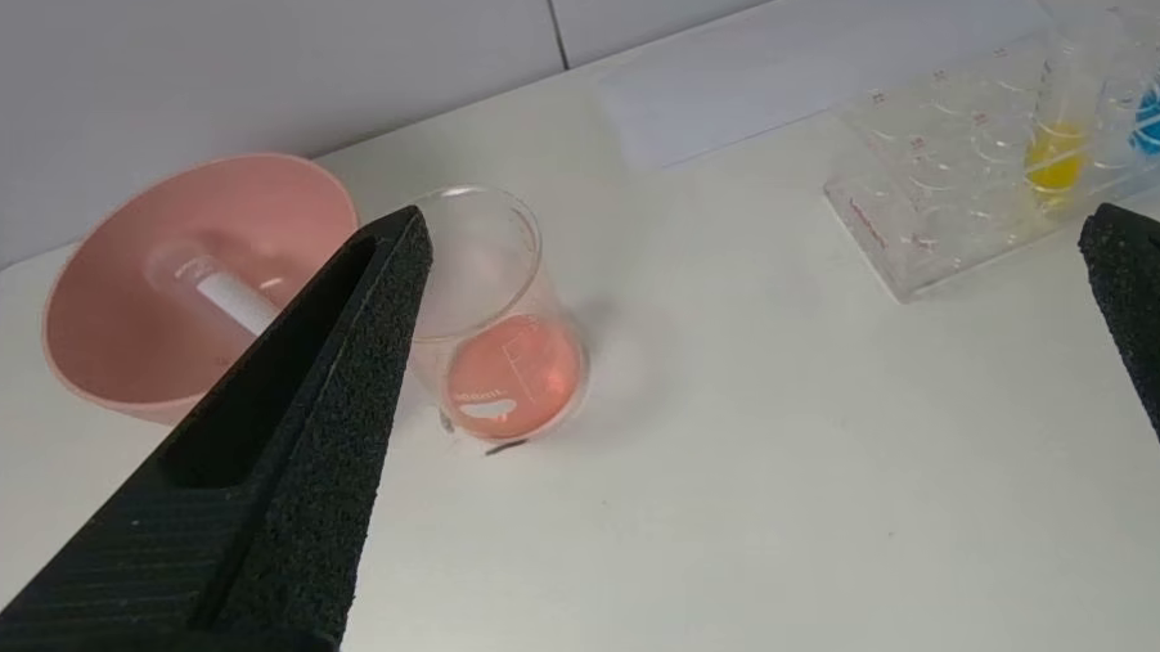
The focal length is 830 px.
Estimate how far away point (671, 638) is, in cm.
35.4
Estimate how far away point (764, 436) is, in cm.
40.3
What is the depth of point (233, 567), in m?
0.066
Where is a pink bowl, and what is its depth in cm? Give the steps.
Position in the image: (125, 314)
Edges: (77, 390), (291, 156)
Apparent size = √((291 − 77)² + (390 − 156)²) = 317 px
Actual size ≈ 14.6 cm
Distance from the camera = focal length × actual size ÷ apparent size = 830 × 14.6 ÷ 317 = 38.2 cm
